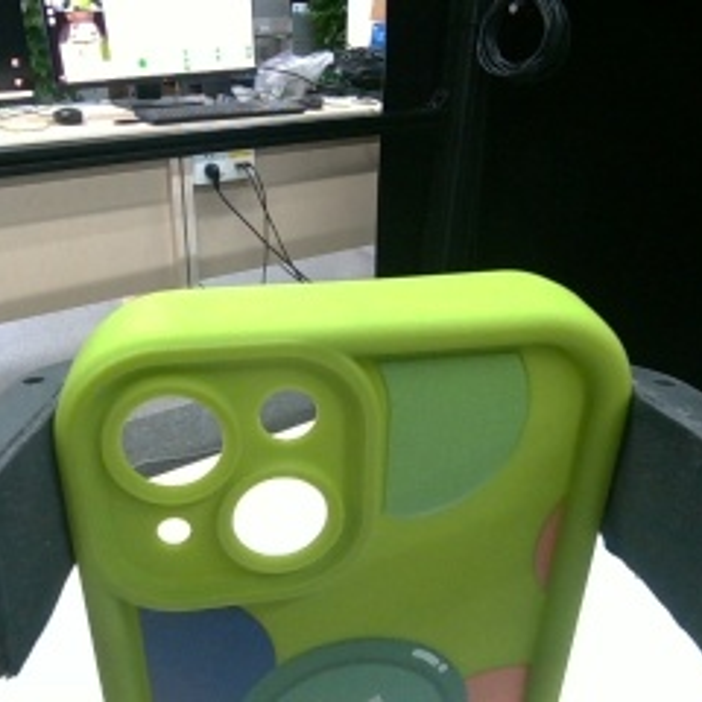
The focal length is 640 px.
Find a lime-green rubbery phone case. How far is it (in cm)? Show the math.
Pixel: (349, 563)
Endpoints: (65, 487), (606, 487)
Size in pixels = 606 - 65 = 541 px
Real size ≈ 7.2 cm
Depth = focal length · real size / size in pixels = 640 · 7.2 / 541 = 8.5 cm
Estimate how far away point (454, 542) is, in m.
0.085
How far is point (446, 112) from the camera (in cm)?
134.1
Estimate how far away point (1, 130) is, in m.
1.447
